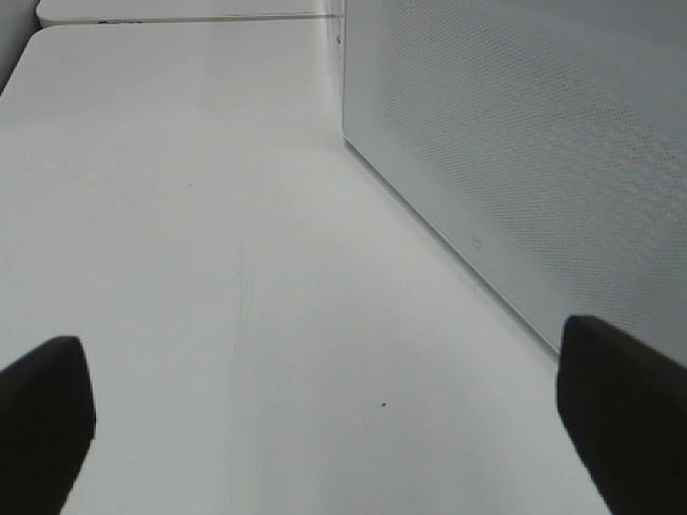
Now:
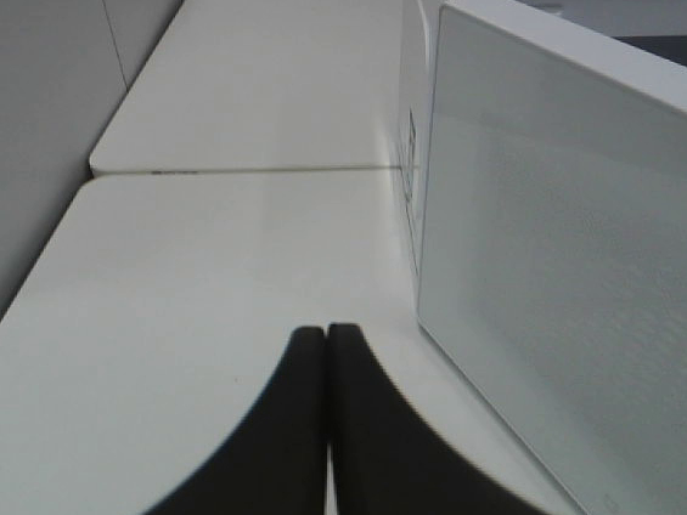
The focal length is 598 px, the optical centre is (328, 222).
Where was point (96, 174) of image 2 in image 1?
[44, 24]
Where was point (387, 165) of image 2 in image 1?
[322, 14]
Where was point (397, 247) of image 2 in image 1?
[328, 83]
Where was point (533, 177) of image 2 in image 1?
out of view
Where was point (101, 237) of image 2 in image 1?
[56, 79]
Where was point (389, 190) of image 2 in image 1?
[323, 35]
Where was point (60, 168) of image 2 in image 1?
[9, 16]
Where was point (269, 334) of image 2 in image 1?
[216, 153]
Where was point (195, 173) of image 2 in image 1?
[140, 22]
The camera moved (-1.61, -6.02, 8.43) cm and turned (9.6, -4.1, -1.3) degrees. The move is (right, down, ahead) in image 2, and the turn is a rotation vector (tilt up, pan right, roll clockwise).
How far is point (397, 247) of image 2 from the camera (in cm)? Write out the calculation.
In image 1: (328, 83)
Lens distortion: small
Without the rotation = (328, 83) rotated by (-9.6, 4.1, 1.3) degrees = (372, 186)
Parallax in y = 186 − 247 = -61 px
Pixels from centre = 186 − 222 = -36 px
Depth = (focal length × move down − pixels from centre × move ahead) ÷ parallax = (598 × (-6.02) − (-36) × 8.43) ÷ (-61) = (-3599.96 − (-303.48)) ÷ (-61) = -3296.48 ÷ (-61) = 54.0 cm
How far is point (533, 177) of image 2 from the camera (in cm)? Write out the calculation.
In image 1: out of view, so can't triangulate
Estimated depth ≈ 29.2 cm
